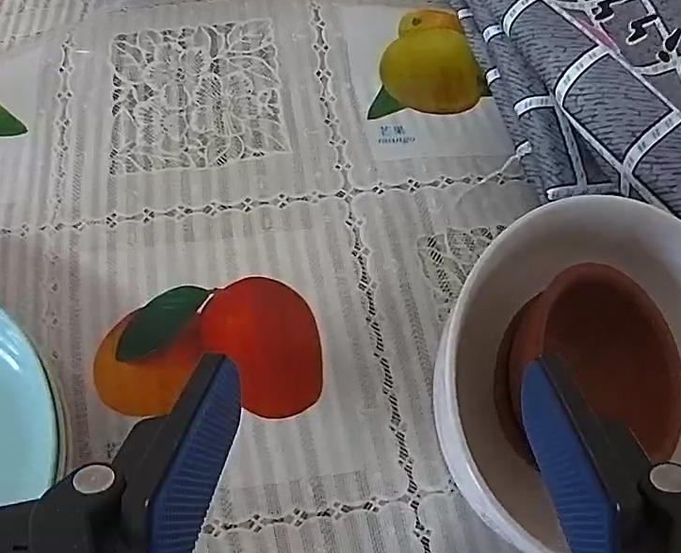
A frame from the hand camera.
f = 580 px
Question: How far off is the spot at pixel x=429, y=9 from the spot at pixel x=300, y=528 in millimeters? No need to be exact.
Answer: 248 millimetres

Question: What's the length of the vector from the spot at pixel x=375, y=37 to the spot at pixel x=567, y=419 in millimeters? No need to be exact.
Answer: 230 millimetres

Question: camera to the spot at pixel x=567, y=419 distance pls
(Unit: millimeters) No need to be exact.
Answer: 87 millimetres

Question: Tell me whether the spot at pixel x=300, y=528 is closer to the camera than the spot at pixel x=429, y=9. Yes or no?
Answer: yes

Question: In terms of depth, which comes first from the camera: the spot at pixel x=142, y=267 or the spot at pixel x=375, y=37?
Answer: the spot at pixel x=142, y=267

